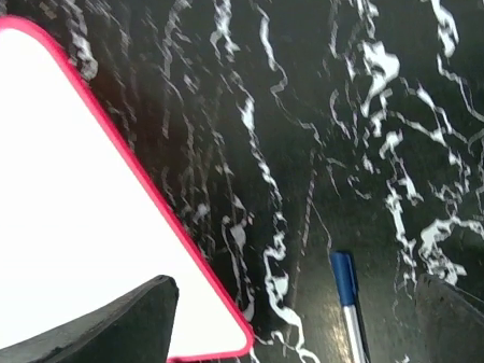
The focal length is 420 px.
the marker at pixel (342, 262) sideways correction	right by 0.04 m
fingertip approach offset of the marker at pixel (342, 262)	0.12 m
